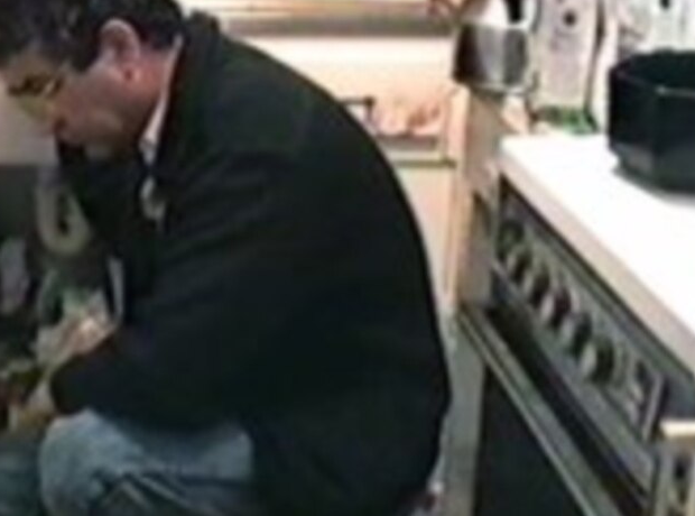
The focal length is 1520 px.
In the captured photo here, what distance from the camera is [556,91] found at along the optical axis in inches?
75.1

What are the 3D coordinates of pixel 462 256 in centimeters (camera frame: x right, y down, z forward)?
(16, 0, 212)

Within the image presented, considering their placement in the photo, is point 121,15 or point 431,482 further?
point 431,482

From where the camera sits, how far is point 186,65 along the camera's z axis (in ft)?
6.03

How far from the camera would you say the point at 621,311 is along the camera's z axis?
140cm

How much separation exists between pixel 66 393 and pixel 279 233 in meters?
0.37

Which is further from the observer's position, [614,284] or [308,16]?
[308,16]

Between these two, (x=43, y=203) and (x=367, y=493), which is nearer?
(x=367, y=493)

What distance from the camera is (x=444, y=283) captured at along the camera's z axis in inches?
92.2

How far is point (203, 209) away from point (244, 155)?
0.08 m

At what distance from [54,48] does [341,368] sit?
0.53 m

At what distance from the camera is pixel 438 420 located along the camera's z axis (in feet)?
6.43

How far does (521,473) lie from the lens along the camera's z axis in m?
1.68

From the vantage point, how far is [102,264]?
244 centimetres

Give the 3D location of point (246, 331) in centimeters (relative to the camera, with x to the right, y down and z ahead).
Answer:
(-12, 9, 182)

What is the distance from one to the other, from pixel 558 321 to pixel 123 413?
1.98 ft

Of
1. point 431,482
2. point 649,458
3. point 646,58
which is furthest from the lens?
point 431,482

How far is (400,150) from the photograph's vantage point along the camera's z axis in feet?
7.46

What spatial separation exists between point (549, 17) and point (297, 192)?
385 mm

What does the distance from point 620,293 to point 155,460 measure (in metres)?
0.73

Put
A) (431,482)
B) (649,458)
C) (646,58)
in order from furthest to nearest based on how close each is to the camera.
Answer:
(431,482) > (646,58) > (649,458)

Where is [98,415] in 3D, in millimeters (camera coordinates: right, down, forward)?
(-316, 199, 1907)

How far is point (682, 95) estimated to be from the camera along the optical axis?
1.53m
